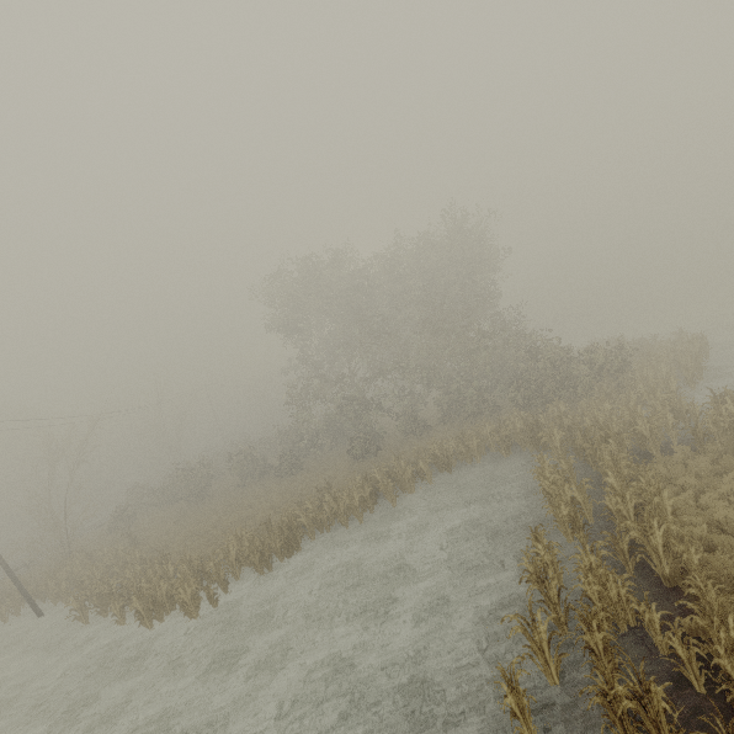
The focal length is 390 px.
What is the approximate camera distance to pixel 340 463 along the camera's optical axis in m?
30.6

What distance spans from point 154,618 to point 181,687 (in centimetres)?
488

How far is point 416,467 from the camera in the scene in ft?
70.8

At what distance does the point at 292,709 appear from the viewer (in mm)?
9460

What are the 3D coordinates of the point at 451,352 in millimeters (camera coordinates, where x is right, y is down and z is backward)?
(6089, -990, -28769)

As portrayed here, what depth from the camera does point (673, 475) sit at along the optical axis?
41.2 feet

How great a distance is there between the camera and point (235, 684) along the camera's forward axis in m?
11.0

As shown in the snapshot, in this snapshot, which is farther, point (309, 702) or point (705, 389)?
point (705, 389)

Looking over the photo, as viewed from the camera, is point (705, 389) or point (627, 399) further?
point (705, 389)

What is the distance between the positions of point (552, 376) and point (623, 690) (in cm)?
2005

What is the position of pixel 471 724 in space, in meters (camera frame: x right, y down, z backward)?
(2.01, 6.95, -7.59)

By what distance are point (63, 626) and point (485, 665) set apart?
21677mm

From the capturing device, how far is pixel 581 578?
28.1ft

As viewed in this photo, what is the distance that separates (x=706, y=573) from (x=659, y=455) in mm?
6519

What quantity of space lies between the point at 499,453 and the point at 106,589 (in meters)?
20.7

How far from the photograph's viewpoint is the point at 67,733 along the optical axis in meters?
11.4

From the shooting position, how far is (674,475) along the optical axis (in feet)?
41.3

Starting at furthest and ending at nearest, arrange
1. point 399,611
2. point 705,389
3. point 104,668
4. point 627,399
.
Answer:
point 705,389 > point 627,399 > point 104,668 > point 399,611

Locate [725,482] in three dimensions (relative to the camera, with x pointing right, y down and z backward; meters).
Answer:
(10.26, 3.31, -11.44)

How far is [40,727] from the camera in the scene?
12122 mm

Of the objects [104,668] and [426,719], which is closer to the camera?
[426,719]

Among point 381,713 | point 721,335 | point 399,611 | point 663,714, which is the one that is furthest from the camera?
point 721,335

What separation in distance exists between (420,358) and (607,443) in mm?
18028
